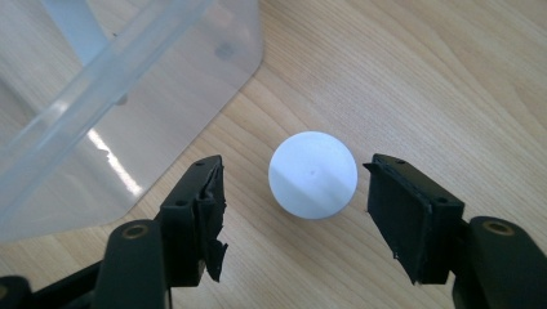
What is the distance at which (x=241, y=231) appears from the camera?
17.5cm

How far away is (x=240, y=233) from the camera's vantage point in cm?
17.5

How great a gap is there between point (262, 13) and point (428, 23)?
0.12 m

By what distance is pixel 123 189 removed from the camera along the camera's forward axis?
0.16 meters

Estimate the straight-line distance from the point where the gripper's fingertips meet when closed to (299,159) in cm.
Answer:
1.6

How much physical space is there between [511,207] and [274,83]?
168 mm

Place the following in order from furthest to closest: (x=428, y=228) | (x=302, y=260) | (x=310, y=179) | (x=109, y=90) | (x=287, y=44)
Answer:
(x=287, y=44), (x=302, y=260), (x=310, y=179), (x=109, y=90), (x=428, y=228)

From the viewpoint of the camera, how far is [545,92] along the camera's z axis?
0.18m

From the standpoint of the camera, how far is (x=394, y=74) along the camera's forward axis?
0.617 ft

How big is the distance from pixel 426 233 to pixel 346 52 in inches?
6.01

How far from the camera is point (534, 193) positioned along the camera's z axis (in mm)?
171

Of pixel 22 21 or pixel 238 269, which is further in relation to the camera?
pixel 22 21

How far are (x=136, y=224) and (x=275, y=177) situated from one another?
0.07 meters

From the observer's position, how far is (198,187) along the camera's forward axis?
8.0 cm

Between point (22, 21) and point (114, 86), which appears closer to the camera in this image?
point (114, 86)

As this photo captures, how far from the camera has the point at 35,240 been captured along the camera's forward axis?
18.1 centimetres

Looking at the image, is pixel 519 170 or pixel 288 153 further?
pixel 519 170

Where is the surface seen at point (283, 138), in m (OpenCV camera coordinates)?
(0.007, -0.010, 0.183)

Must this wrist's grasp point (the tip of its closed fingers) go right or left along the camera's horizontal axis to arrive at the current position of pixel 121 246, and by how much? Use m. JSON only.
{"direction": "left", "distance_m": 0.042}

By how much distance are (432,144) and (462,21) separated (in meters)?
0.09

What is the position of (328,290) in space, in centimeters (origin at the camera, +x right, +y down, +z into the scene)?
(3.3, 8.1, 16.7)

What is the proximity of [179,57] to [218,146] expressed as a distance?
0.07 m

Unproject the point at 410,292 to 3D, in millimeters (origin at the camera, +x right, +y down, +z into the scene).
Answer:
(81, 82, 164)

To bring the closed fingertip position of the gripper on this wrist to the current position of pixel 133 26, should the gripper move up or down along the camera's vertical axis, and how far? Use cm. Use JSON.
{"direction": "up", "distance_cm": 4.6}

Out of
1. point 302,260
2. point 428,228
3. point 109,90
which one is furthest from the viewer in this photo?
point 302,260

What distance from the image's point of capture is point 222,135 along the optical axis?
186 millimetres

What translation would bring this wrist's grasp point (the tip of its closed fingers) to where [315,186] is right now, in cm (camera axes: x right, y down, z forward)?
(1.0, 0.8, 1.2)
